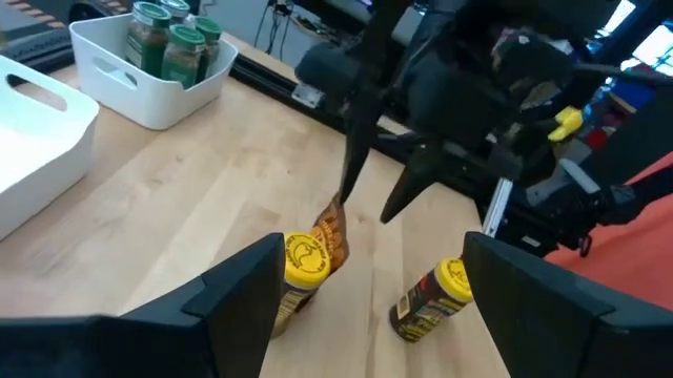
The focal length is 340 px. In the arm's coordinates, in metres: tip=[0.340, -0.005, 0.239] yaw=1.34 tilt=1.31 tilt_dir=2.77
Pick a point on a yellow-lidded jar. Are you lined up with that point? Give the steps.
Yellow-lidded jar: at (307, 257)
Going straight down, the gripper lands: below the image
Error right in the image ≈ 0.025 m
Error up in the image ≈ 0.114 m
Image right, in the arm's axes = (cos(yaw), sin(yaw)) = (cos(1.34), sin(1.34)) = (0.229, 0.973)
Image up, in the arm's axes = (-sin(yaw), cos(yaw)) = (-0.973, 0.229)
Move = error right × image right + error up × image up = 0.025 × (0.229, 0.973) + 0.114 × (-0.973, 0.229) = (-0.105, 0.050) m
Target = tip + move = (0.340, -0.005) + (-0.105, 0.050) = (0.235, 0.045) m
Distance to move = √((-0.105)² + 0.050²) = 0.116 m
Lined up (within 0.02 m)? 0.116 ≥ 0.02, so no
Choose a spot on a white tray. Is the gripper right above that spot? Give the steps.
White tray: at (45, 132)
Going straight down, the gripper lands: below the image
Error right in the image ≈ -0.250 m
Error up in the image ≈ 0.244 m
Image right, in the arm's axes = (cos(yaw), sin(yaw)) = (cos(1.34), sin(1.34)) = (0.229, 0.973)
Image up, in the arm's axes = (-sin(yaw), cos(yaw)) = (-0.973, 0.229)
Move = error right × image right + error up × image up = -0.250 × (0.229, 0.973) + 0.244 × (-0.973, 0.229) = (-0.295, -0.187) m
Target = tip + move = (0.340, -0.005) + (-0.295, -0.187) = (0.045, -0.192) m
Distance to move = √((-0.295)² + (-0.187)²) = 0.349 m
Lined up (within 0.02 m)? 0.349 ≥ 0.02, so no
